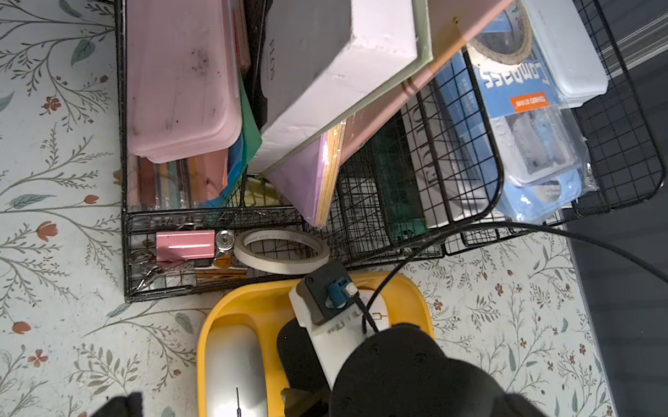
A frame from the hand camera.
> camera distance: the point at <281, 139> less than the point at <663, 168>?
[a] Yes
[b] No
[a]
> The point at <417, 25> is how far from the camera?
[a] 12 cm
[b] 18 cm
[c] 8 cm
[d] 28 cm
[b]
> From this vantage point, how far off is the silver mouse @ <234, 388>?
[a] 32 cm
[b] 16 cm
[a]
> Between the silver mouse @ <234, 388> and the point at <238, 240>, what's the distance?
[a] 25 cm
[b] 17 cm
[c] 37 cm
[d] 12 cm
[d]
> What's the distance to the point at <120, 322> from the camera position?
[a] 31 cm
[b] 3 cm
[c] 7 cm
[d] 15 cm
[a]
